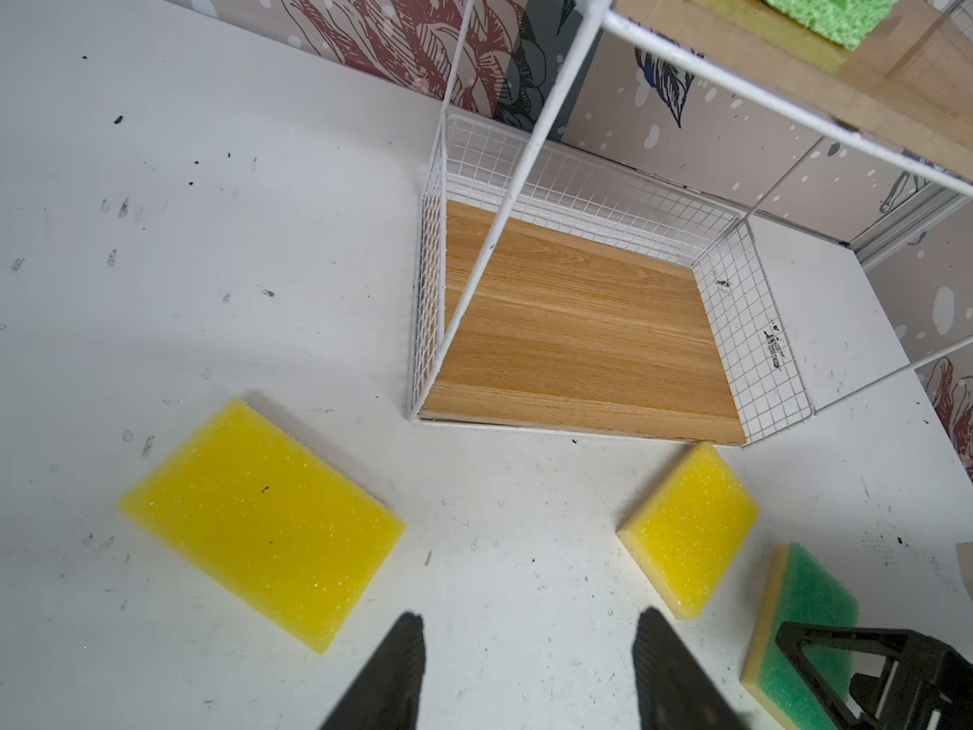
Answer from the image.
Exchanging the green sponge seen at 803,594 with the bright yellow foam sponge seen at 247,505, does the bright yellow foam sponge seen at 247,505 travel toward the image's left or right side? right
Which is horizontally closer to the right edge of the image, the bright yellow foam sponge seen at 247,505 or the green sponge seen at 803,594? the green sponge
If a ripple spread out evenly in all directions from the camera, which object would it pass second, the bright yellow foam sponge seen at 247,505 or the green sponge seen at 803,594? the green sponge
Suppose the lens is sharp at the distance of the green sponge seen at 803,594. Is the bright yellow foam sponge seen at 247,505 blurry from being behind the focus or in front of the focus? in front of the focus
